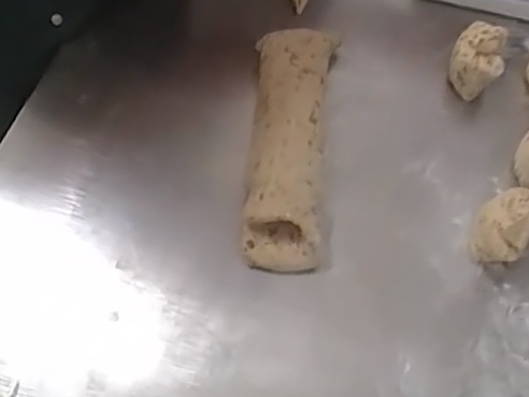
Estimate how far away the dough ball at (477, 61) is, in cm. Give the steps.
Endpoints: (474, 21), (474, 99)
Actual span ≈ 7.0 cm
Span in pixels = 99 − 21 = 78 px
Focal length ≈ 650 px
Distance from the camera = focal length × actual span / span in pixels = 650 × 7.0 / 78 = 58.3 cm
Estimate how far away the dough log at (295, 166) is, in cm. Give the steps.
Endpoints: (297, 28), (279, 272)
Actual span ≈ 20.3 cm
Span in pixels = √((297 − 279)² + (272 − 28)²) = 245 px
Distance from the camera = focal length × actual span / span in pixels = 650 × 20.3 / 245 = 53.9 cm
